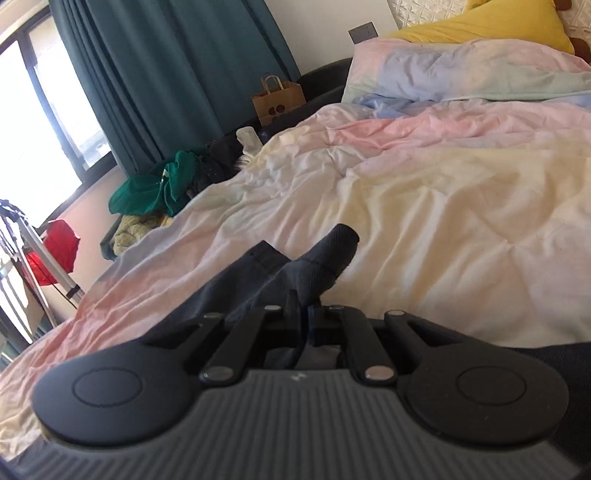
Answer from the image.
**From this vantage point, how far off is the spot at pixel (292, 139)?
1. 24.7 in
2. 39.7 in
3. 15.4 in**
1

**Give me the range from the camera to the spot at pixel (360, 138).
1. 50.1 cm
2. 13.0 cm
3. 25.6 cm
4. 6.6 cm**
1

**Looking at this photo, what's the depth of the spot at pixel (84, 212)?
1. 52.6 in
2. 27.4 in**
1

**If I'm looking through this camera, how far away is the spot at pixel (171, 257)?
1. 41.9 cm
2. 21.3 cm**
1

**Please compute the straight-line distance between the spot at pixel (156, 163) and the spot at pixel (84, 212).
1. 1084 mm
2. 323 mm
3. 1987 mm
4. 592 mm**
4

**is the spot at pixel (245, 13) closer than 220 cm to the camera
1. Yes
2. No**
1

